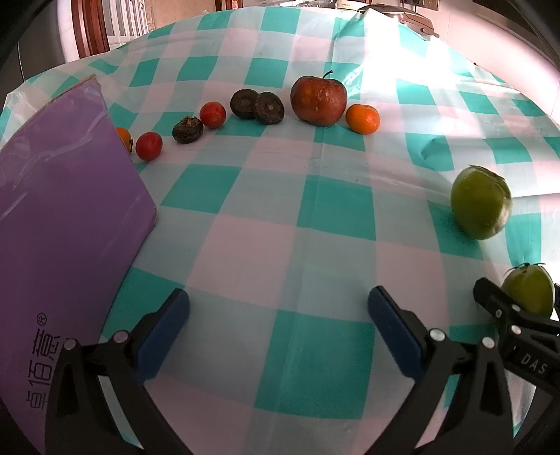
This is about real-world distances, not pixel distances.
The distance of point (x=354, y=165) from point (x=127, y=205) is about 18.1 centimeters.
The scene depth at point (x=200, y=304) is 10.8 centimeters.
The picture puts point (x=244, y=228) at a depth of 13.8 centimeters.
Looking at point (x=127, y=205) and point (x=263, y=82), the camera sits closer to point (x=127, y=205).
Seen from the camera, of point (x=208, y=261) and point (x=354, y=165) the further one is point (x=354, y=165).
